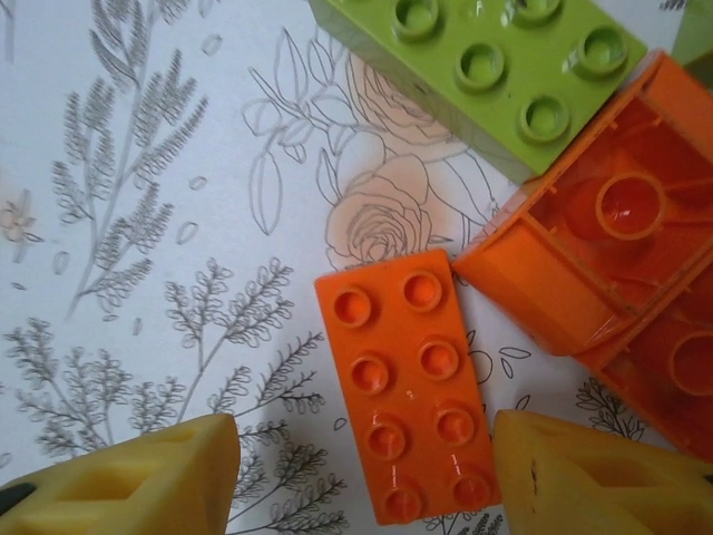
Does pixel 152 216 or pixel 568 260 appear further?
pixel 152 216

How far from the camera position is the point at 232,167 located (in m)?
0.111

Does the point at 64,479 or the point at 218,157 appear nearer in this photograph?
the point at 64,479

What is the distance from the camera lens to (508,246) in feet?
0.290

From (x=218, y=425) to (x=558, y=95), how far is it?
9.1 centimetres

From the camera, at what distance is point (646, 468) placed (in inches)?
2.64

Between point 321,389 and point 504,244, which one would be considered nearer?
point 504,244

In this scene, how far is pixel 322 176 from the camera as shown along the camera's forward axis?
0.109 metres

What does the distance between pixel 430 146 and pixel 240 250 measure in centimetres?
5.5

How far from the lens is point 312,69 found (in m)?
0.107

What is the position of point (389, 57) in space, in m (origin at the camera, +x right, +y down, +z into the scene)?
(0.006, -0.044, 0.091)

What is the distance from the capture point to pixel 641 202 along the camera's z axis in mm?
85

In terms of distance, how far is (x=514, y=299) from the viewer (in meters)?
0.092

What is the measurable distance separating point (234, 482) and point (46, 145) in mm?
99

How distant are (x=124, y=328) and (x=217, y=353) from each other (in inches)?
1.06

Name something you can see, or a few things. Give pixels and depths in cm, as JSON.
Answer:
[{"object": "orange eight-stud brick", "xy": [407, 385], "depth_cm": 10.2}, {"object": "green brick", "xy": [490, 67], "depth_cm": 8.5}, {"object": "upturned orange brick", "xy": [607, 262], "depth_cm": 8.6}, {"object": "desk", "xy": [146, 223], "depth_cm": 11.4}]

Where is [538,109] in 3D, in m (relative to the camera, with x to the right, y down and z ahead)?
(0.035, -0.031, 0.086)

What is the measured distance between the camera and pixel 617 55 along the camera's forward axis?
8.2 centimetres
